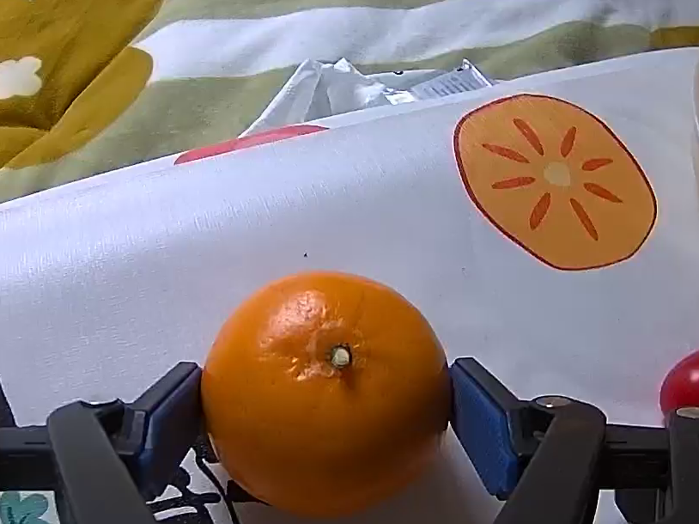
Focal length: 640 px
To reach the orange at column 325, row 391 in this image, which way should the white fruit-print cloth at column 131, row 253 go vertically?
Down
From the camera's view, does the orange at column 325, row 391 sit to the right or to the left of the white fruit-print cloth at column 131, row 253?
Right
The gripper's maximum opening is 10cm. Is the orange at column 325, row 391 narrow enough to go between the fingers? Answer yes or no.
Yes
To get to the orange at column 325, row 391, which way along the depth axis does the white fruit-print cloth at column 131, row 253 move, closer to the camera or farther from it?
Closer
